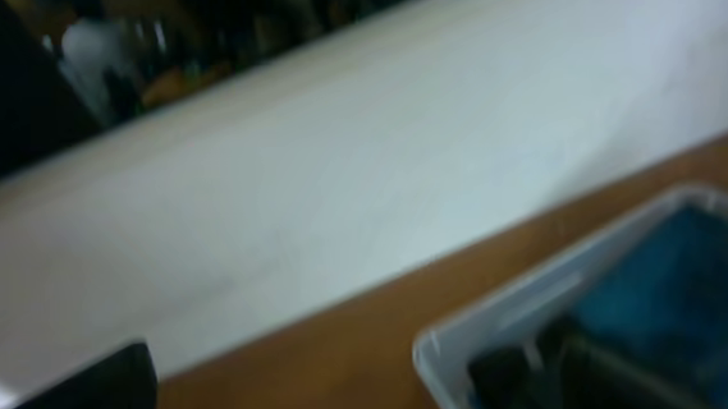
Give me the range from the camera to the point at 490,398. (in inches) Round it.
I'd say 17 in.

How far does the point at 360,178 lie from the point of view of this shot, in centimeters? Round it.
Around 60 cm.

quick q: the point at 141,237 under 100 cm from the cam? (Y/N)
Y

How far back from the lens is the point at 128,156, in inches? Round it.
20 in or so.

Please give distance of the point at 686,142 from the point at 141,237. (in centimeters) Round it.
My estimate is 89 cm.

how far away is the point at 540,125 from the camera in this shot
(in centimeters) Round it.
I'd estimate 63 cm.

